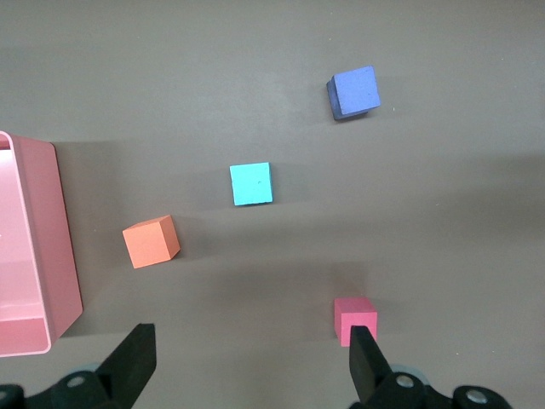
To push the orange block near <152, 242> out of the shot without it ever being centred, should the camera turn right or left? Right.
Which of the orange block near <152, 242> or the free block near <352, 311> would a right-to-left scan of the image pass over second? The orange block.
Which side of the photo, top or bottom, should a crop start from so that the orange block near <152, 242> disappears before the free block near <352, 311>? Top.
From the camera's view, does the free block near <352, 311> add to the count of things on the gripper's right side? Yes.
